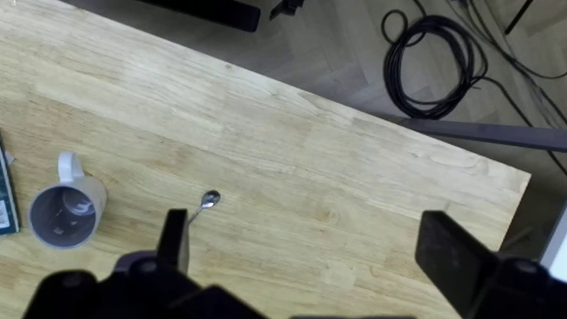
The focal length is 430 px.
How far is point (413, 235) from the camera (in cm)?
72.9
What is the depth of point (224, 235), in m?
0.69
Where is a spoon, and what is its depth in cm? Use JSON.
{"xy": [212, 197], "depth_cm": 67.4}
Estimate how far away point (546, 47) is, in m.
1.57
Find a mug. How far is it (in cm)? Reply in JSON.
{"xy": [66, 209], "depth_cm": 64.8}
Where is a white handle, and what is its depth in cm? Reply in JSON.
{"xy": [69, 165], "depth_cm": 54.8}
